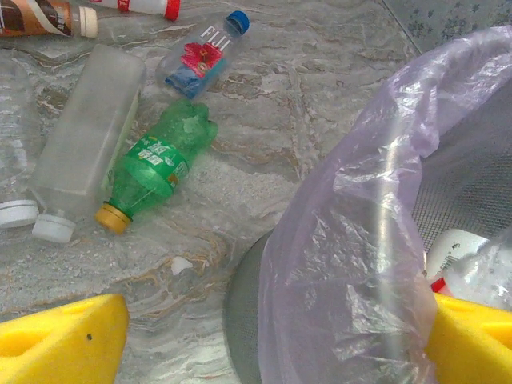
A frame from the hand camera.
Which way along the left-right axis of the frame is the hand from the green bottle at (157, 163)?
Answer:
Right
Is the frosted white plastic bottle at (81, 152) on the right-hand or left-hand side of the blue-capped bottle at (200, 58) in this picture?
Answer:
Left
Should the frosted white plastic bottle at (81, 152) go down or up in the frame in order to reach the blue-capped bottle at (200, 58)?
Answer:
Up
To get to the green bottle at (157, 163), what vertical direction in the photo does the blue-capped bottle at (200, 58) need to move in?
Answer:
Down
